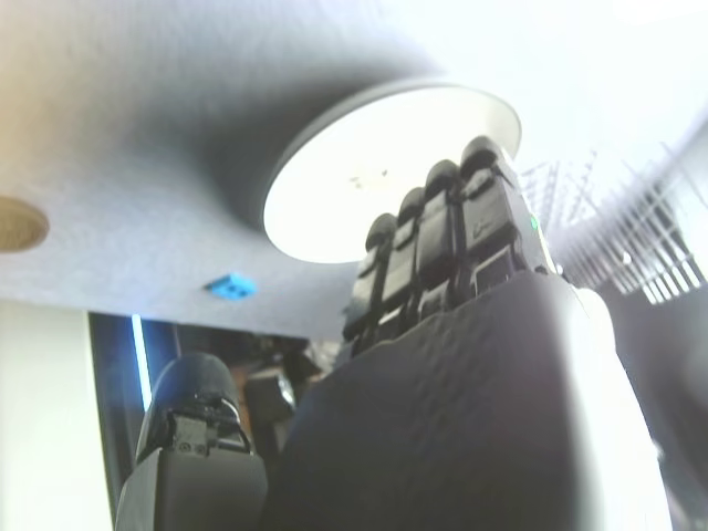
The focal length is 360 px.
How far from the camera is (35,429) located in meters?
0.436

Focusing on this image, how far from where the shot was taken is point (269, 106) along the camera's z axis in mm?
189

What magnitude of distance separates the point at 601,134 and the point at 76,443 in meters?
0.693

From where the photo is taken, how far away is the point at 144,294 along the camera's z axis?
1.042 ft

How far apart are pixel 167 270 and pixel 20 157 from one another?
143 millimetres

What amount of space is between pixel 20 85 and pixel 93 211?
0.087 metres

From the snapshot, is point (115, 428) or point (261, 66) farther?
point (115, 428)

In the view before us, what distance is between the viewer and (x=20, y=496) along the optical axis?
1.321ft

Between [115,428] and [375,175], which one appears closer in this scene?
[375,175]

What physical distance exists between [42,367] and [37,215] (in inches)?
16.02

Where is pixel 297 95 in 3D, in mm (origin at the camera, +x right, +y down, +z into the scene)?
(-42, -97, 188)

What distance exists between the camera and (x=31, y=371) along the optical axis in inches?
18.22

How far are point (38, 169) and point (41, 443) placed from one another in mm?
438

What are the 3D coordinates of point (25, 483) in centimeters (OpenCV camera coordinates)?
(-41.2, 23.5, 40.9)

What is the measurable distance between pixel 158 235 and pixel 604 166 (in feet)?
1.490

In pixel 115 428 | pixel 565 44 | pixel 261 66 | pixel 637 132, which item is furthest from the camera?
pixel 115 428

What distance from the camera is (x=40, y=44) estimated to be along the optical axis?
127 mm

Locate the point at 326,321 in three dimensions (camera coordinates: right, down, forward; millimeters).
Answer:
(-87, 65, 608)

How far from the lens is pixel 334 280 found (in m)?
0.445

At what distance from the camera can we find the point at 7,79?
0.132 metres

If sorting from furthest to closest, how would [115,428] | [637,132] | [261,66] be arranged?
[115,428]
[637,132]
[261,66]

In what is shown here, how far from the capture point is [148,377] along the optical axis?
22.44 inches
